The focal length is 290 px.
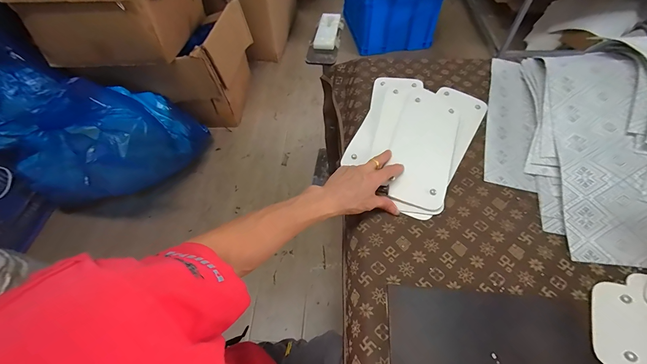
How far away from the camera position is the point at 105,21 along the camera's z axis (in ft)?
3.363

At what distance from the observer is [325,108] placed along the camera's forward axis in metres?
0.950

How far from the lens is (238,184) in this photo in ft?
4.737

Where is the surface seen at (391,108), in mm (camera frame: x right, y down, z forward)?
(155, -168, 653)

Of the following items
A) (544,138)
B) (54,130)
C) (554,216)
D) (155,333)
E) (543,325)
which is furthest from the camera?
(54,130)

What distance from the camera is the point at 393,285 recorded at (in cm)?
45.5

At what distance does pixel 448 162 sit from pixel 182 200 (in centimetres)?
125.9

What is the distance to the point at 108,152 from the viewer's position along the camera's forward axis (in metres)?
1.003

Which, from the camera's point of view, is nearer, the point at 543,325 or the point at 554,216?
the point at 543,325

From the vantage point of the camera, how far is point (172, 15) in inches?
46.05

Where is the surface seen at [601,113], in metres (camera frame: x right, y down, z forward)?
(0.520, -0.129, 0.536)

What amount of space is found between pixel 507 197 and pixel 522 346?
256mm

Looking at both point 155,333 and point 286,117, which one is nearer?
point 155,333

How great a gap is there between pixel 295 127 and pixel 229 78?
0.438 meters

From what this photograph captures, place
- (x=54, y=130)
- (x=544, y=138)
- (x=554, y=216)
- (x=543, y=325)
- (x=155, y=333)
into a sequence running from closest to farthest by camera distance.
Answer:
(x=155, y=333) → (x=543, y=325) → (x=554, y=216) → (x=544, y=138) → (x=54, y=130)

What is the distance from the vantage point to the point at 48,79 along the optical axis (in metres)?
1.102

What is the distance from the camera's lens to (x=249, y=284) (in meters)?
1.161

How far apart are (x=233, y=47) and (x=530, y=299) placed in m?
1.647

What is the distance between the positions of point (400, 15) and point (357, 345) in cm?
195.0

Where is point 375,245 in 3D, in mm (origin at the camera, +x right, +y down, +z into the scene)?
(90, 109, 496)

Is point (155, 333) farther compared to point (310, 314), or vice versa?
point (310, 314)

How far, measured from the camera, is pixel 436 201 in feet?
1.702

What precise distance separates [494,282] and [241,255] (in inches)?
15.50
